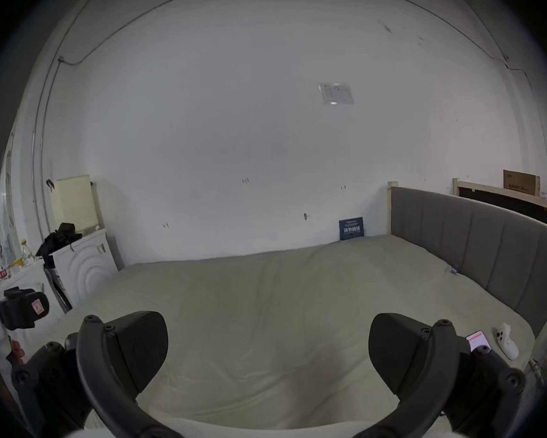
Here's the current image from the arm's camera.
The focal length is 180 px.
The spot at pixel (315, 375) and the spot at pixel (327, 156): distance (mm)?
They're about 1097mm apart.
The spot at pixel (186, 178) and the spot at pixel (184, 219): distance (mm)?
They're about 278mm apart.
The spot at pixel (386, 97) and the spot at pixel (137, 149): distance (mm)?
They're about 1862mm apart.
